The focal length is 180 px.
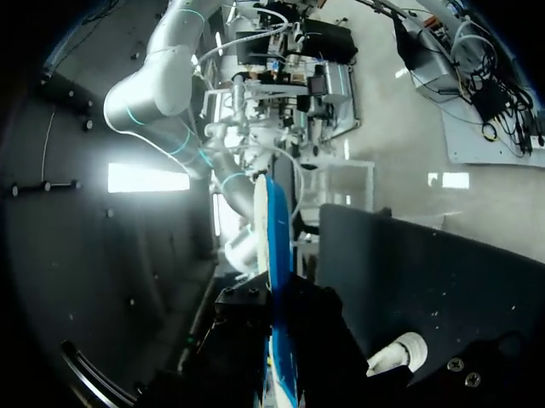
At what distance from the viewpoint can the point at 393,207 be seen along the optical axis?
1123 mm

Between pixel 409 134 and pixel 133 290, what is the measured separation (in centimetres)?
381.1

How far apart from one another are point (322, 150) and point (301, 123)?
2.428ft

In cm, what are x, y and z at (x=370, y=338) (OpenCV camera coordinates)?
(22.0, 30.8, 30.2)

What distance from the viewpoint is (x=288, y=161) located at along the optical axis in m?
1.32

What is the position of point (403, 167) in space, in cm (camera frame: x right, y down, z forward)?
(85.0, -28.1, 98.7)

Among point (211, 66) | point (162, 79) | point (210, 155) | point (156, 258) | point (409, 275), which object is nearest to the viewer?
point (162, 79)

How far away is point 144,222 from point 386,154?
3454 millimetres

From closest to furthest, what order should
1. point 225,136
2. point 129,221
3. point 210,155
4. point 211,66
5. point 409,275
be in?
point 409,275
point 210,155
point 225,136
point 129,221
point 211,66

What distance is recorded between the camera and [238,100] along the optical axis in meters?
1.41

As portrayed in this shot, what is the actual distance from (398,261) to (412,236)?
2.24 inches

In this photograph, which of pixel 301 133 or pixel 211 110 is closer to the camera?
pixel 301 133

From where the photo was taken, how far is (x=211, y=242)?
4.86m

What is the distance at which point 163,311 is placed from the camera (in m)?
2.76

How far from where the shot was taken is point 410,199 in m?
0.95

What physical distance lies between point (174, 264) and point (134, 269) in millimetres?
1453

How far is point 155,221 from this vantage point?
282.0cm

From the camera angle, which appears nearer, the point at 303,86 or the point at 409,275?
the point at 409,275

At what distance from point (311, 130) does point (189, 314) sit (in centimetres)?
451.4

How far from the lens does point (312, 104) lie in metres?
1.85

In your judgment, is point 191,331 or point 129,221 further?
point 191,331

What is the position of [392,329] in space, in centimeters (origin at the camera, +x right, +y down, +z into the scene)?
(22.4, 23.5, 23.8)

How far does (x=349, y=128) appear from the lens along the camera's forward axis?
5.036 feet
